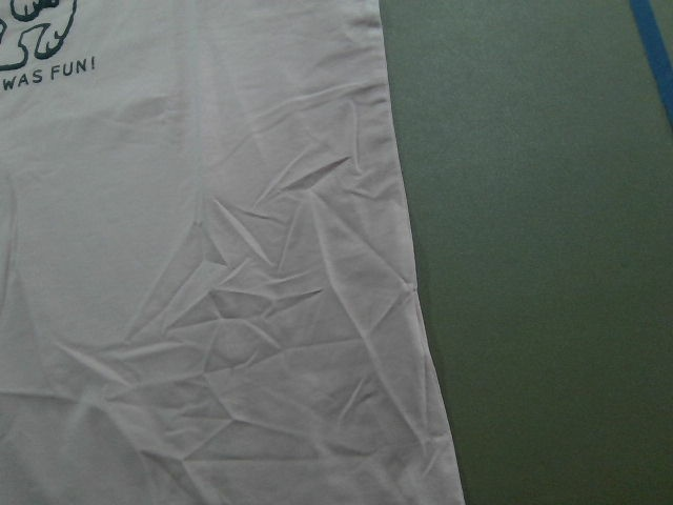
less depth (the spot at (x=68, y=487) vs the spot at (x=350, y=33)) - The spot at (x=68, y=487)
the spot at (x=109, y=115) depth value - 30.2 centimeters
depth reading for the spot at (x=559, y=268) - 23.2 centimeters
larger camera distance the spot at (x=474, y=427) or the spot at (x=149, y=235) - The spot at (x=149, y=235)
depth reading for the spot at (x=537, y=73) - 25.9 centimeters
